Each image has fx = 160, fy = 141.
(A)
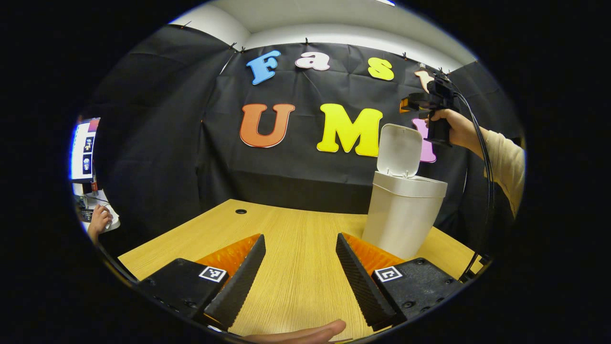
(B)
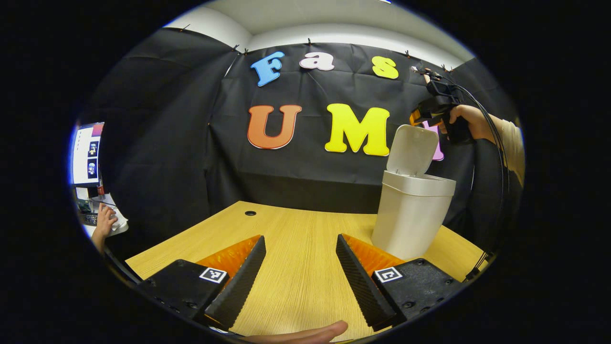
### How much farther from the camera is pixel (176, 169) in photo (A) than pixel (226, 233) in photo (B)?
13.7 cm

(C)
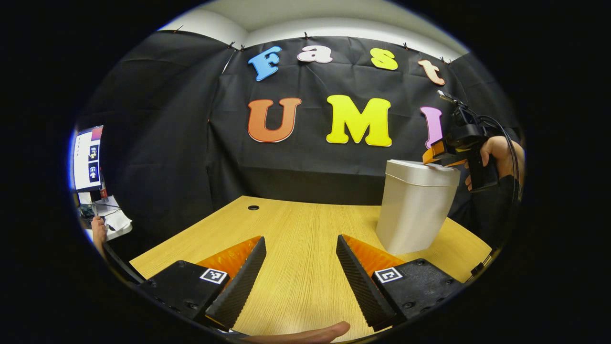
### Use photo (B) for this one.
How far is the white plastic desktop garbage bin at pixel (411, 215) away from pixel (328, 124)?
60.4 cm

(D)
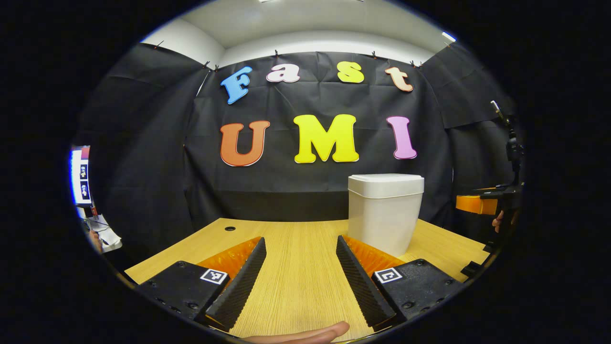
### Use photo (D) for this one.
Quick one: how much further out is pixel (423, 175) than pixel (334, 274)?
40.4 cm

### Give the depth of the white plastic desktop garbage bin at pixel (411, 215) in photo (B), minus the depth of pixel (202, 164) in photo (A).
-42.4 cm

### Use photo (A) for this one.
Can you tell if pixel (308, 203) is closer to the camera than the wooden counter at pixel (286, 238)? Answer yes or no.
No

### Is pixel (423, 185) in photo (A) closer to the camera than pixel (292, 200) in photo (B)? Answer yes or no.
Yes

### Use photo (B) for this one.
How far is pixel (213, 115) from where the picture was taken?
70.5 cm

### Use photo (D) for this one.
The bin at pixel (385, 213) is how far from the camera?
30.4 cm

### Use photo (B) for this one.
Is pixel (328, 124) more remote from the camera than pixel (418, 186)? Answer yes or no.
Yes

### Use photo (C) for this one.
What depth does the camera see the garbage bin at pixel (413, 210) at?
27.5 cm

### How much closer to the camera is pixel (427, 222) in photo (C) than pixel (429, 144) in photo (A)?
37.3 cm

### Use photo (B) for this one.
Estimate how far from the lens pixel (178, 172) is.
56.3 cm

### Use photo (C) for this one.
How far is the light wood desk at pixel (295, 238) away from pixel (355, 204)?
41.2 cm

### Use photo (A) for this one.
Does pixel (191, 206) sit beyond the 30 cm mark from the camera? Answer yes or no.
Yes

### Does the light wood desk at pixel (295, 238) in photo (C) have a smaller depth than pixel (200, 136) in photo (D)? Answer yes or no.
Yes

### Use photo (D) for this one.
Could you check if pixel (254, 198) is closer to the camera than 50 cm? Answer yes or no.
No

